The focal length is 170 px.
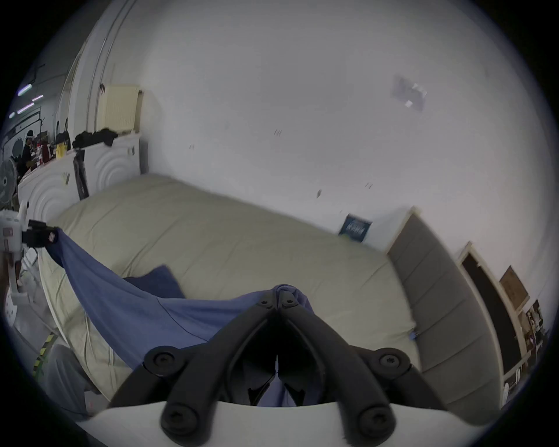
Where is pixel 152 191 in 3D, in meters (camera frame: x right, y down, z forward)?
(-0.855, -0.220, 0.881)

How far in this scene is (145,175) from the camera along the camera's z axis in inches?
41.71

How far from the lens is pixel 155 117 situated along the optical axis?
99.3cm

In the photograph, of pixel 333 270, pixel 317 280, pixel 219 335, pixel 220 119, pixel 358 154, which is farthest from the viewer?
pixel 220 119

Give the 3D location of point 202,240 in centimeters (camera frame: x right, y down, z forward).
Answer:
(-32.9, 7.0, 65.1)

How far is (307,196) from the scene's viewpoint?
3.323 feet

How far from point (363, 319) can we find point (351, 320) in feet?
0.164

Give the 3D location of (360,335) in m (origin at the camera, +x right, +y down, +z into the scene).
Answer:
(0.266, 0.371, 0.422)

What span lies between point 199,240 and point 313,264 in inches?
19.63

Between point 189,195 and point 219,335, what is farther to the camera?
point 189,195

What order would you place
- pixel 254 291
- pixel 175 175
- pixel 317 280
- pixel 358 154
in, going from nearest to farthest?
pixel 254 291 → pixel 317 280 → pixel 358 154 → pixel 175 175

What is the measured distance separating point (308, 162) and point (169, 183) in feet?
3.249

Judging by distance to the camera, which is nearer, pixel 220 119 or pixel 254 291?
pixel 254 291

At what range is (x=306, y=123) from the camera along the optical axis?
81.4 cm

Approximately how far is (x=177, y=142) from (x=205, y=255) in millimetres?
1052

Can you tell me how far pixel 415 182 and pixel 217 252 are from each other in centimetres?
115.0

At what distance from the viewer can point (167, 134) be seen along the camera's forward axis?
41.14 inches

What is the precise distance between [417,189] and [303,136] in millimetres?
777

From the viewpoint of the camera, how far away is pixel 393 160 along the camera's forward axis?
766 millimetres

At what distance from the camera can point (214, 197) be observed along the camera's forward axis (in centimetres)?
100.6

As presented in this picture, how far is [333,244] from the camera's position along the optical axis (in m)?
0.864

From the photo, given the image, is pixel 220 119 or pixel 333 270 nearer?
pixel 333 270

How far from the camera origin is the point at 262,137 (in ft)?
2.995
